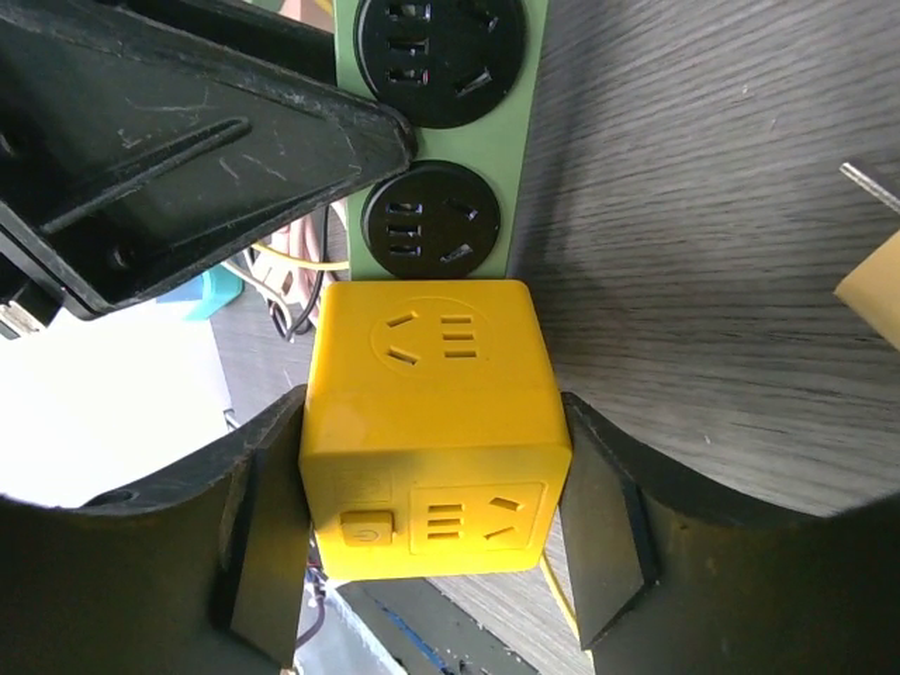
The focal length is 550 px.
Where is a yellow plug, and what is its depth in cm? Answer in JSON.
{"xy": [436, 449], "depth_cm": 11.2}
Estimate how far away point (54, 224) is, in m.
0.11
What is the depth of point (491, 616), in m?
0.27
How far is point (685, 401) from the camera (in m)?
0.15
